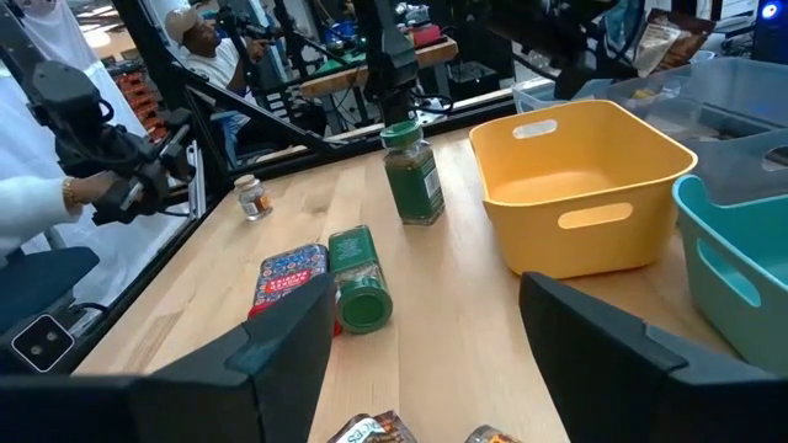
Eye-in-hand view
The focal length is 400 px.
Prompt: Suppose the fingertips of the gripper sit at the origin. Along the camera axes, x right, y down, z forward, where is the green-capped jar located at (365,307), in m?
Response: -0.030, 0.049, 0.209

